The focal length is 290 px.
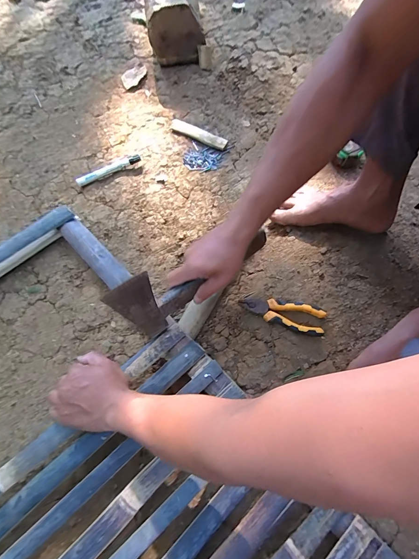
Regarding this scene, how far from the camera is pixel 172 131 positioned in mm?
737

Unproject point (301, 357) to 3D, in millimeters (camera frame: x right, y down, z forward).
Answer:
(163, 139, 474)

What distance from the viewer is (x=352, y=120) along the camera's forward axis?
0.34 meters

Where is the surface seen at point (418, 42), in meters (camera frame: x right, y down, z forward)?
(0.206, -0.227, 0.289)

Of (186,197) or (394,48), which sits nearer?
(394,48)

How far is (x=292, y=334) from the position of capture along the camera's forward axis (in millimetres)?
489

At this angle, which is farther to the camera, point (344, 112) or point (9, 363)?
point (9, 363)

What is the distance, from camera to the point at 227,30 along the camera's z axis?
35.47 inches

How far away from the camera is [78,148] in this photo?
746 millimetres

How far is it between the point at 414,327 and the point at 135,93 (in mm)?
846

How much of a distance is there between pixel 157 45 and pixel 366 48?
2.153 feet

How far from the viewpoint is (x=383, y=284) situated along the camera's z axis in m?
0.52

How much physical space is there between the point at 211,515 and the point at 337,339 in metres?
0.34

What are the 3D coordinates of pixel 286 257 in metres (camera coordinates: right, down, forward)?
(0.154, -0.039, 0.555)

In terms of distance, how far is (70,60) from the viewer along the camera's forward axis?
0.89 metres

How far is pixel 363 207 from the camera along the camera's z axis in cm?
52.3

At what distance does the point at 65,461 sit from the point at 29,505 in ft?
0.22

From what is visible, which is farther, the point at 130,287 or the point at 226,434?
the point at 130,287

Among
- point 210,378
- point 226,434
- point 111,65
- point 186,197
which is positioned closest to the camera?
point 226,434

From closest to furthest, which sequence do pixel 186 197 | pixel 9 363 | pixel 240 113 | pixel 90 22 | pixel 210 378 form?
pixel 210 378
pixel 9 363
pixel 186 197
pixel 240 113
pixel 90 22

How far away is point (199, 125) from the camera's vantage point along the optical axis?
75.2cm

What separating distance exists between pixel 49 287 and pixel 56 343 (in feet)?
0.37

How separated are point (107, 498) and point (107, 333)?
0.27 metres
